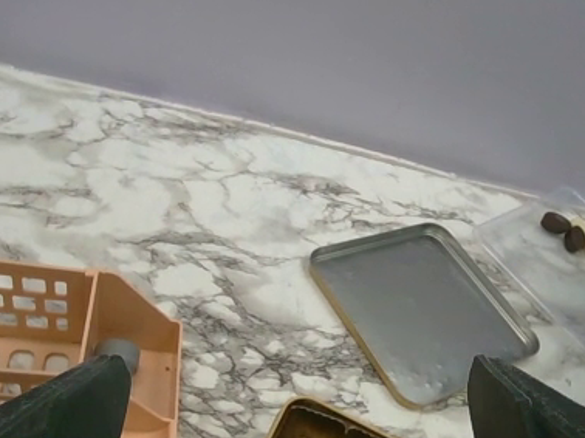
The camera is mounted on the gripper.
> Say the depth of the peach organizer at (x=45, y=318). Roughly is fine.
It's 43 cm away.
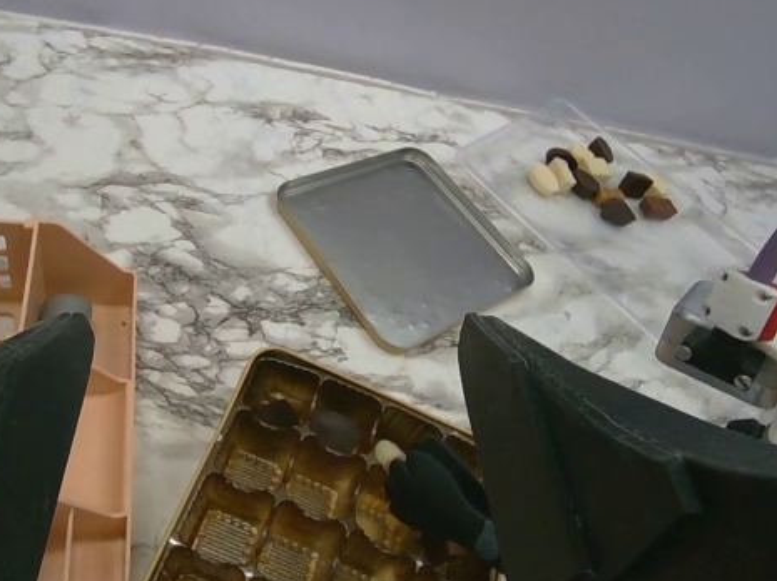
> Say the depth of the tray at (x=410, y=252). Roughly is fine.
It's 58 cm away.
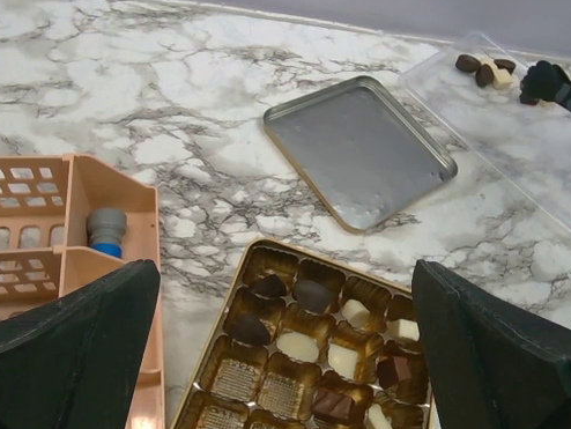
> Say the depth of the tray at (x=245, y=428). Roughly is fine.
It's 34 cm away.
